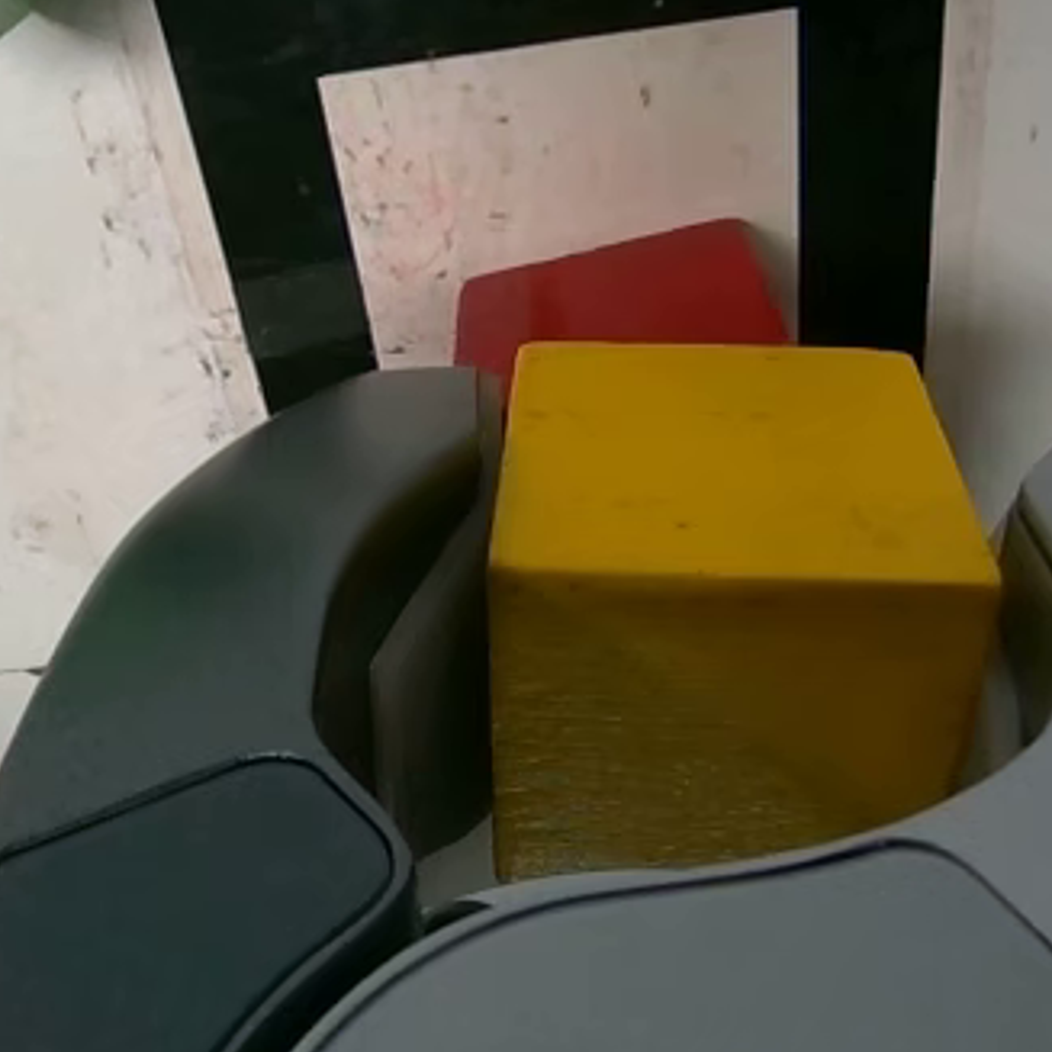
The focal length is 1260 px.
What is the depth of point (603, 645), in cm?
9.8
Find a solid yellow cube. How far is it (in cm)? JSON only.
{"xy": [741, 564], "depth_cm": 9.5}
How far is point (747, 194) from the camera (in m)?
0.163
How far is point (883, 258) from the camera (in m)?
0.168
